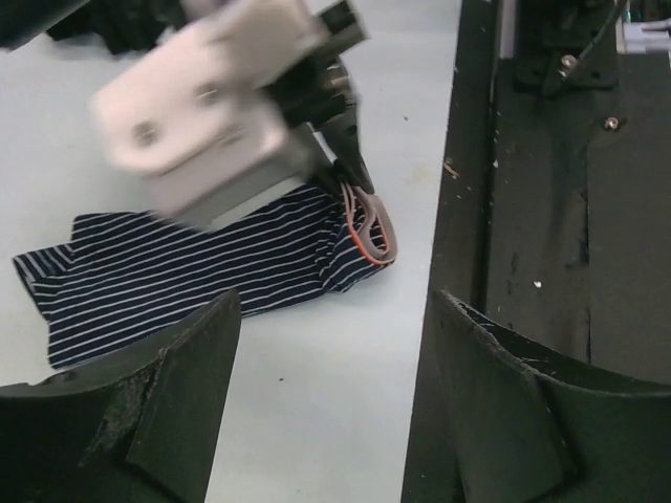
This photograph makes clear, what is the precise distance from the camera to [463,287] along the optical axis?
0.272 metres

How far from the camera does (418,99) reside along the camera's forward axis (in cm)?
32.3

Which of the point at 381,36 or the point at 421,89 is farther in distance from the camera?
the point at 381,36

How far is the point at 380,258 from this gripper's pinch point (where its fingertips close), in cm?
10.0

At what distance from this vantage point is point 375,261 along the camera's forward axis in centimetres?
24.2

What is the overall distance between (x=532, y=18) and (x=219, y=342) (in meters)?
0.351

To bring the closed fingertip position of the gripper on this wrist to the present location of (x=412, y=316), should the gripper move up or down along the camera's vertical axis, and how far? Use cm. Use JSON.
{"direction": "down", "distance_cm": 2.2}

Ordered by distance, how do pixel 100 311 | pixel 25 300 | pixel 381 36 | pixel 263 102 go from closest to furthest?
1. pixel 263 102
2. pixel 100 311
3. pixel 25 300
4. pixel 381 36

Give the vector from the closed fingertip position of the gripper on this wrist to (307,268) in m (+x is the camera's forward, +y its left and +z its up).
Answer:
(0.123, 0.019, 0.008)

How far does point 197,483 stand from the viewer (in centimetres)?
10.8

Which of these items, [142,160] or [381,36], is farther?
[381,36]

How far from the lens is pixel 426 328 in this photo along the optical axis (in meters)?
0.259

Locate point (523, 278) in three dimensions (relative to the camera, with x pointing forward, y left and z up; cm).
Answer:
(25.8, -11.7, -1.5)

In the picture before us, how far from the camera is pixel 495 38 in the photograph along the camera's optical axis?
0.341m

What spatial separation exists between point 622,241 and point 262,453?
257 mm

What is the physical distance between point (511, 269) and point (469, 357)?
0.561 ft

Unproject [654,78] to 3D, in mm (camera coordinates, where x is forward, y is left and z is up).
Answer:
(291, -226, 127)

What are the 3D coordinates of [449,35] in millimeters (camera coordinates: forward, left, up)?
(343, -93, 186)

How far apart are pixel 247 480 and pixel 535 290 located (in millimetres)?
209

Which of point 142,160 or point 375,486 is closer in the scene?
point 142,160

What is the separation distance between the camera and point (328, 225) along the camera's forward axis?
275mm

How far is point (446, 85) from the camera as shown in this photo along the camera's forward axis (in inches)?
12.75

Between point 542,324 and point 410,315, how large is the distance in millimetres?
79

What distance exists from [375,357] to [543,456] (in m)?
0.189

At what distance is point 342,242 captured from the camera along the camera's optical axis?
0.251 metres

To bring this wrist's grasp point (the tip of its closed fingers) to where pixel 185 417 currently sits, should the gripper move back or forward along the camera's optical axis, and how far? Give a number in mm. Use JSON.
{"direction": "back", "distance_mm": 51}

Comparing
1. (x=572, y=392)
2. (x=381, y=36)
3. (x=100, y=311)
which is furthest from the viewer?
(x=381, y=36)
